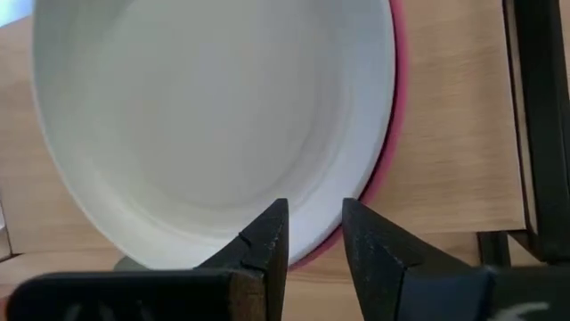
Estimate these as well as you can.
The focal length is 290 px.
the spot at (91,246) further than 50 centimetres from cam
no
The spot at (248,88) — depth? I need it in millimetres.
169 millimetres
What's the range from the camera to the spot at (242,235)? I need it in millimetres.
73 millimetres
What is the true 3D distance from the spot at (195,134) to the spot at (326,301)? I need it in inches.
10.3 inches
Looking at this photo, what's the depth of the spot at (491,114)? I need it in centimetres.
14.5 centimetres
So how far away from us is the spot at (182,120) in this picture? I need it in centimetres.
18.1 centimetres
